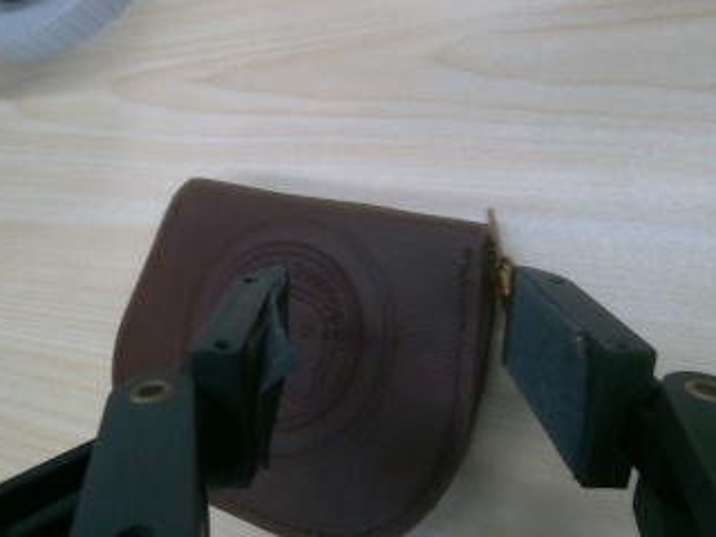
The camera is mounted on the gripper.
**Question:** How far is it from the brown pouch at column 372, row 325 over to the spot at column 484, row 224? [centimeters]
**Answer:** About 4.3 cm, straight-line.

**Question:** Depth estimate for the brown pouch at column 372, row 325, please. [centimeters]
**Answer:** The depth is 14.1 cm.

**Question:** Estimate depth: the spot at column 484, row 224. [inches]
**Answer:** Around 5.5 in.

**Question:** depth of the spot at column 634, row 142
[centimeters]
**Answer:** 13.7 cm from the camera.

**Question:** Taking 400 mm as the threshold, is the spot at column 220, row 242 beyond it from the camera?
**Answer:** no

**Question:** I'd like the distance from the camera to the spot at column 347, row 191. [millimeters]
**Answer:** Approximately 158 mm.

